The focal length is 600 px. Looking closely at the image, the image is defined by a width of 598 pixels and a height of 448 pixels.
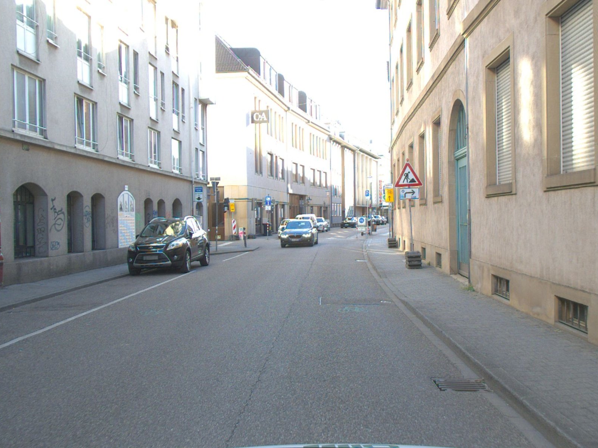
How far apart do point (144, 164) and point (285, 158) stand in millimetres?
37407

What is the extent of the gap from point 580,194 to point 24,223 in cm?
1392

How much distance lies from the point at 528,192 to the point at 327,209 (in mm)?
70982

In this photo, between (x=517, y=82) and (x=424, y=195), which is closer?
(x=517, y=82)

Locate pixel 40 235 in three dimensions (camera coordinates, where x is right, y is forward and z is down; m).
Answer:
(-7.04, 16.68, 0.28)

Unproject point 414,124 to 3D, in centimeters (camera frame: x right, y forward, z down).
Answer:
(415, 2157, -342)

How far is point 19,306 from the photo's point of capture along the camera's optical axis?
12.2 m

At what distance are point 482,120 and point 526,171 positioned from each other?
248 centimetres

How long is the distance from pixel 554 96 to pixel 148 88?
20.0 m

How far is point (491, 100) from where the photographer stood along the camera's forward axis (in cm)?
1072

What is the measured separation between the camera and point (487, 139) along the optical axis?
1080cm

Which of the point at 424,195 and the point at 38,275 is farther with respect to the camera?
the point at 424,195

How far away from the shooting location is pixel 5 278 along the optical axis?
14.5 meters

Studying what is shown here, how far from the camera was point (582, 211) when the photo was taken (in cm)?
710

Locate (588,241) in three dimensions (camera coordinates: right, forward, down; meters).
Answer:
(3.39, 6.96, 0.20)

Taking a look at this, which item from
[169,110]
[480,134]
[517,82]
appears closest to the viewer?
[517,82]

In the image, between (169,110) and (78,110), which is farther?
(169,110)

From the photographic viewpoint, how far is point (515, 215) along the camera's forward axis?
31.2 feet

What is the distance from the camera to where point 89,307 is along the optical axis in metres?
11.6

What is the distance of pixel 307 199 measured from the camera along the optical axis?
70.2 metres

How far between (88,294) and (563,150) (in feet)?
33.8

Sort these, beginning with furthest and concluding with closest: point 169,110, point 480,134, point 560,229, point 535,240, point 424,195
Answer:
point 169,110 > point 424,195 > point 480,134 > point 535,240 > point 560,229

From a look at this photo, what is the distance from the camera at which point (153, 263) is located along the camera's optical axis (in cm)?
1815
